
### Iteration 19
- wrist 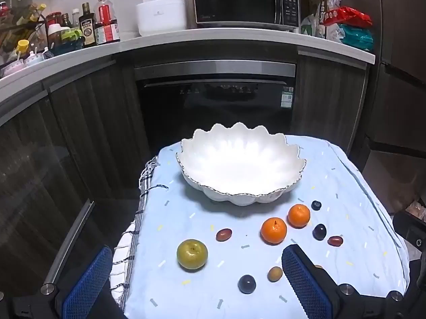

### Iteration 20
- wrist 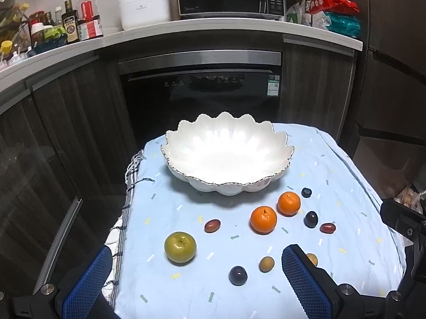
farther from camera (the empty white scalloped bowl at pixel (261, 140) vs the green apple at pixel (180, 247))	empty white scalloped bowl
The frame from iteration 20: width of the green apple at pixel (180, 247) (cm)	4.7
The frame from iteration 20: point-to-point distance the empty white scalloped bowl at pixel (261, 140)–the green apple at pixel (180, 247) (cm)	34.7
